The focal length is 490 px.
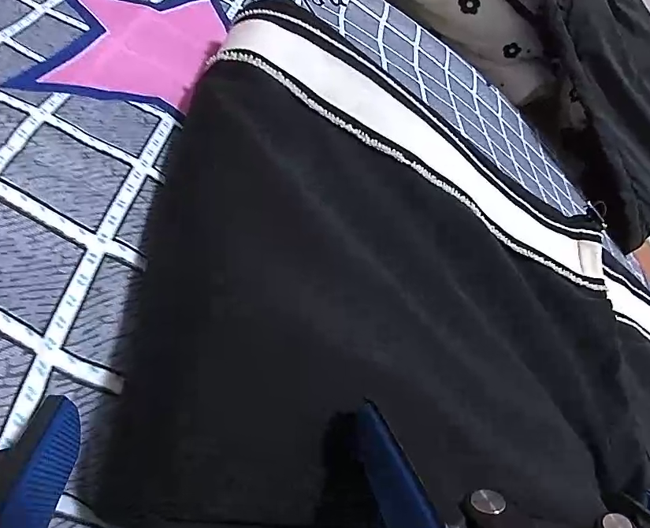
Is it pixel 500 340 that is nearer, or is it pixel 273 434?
pixel 273 434

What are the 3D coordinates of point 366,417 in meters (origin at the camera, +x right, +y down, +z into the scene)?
(0.011, 0.036, 0.113)

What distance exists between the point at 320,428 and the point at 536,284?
17.9 cm

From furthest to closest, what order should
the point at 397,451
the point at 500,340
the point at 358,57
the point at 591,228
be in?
the point at 591,228 > the point at 358,57 > the point at 500,340 > the point at 397,451

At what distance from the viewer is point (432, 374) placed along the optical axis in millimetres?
162

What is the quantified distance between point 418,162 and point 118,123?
0.464 feet

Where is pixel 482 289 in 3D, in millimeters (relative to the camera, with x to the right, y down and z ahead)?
(74, 11, 219)

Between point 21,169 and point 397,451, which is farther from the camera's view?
point 21,169

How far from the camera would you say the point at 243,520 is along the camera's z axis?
9.8 cm

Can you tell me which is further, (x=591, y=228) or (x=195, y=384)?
(x=591, y=228)

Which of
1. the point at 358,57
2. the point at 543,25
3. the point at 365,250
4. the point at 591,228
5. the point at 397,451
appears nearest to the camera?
the point at 397,451

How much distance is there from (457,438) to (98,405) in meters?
0.113

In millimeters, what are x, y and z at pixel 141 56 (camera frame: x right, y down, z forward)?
(-84, -101, 206)

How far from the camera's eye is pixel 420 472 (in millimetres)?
90

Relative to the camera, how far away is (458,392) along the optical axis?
16.7 cm

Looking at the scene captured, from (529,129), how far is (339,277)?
0.513 meters

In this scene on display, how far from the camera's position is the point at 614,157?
0.531 meters

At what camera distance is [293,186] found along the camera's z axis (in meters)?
0.169

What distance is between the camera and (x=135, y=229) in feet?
0.480

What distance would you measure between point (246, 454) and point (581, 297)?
23.1 centimetres

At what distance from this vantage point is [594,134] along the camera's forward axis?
0.530 metres

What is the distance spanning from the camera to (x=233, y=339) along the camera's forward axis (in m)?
0.122

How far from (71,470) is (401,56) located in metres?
0.446
